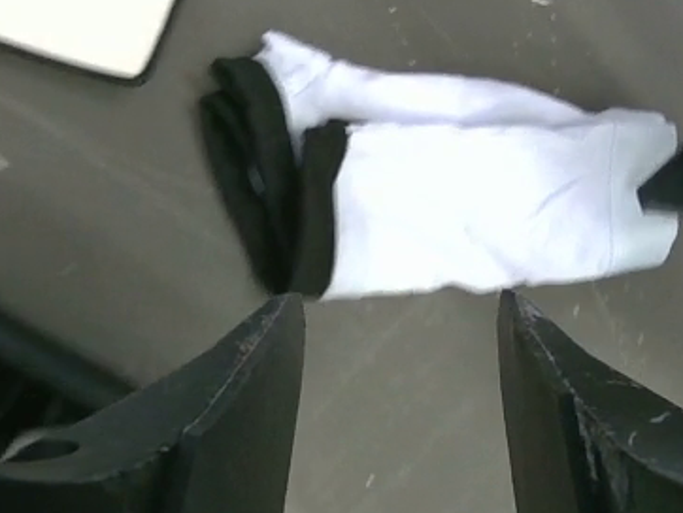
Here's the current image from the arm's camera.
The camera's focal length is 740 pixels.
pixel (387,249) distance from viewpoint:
33cm
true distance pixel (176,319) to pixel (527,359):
24cm
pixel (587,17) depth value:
39cm
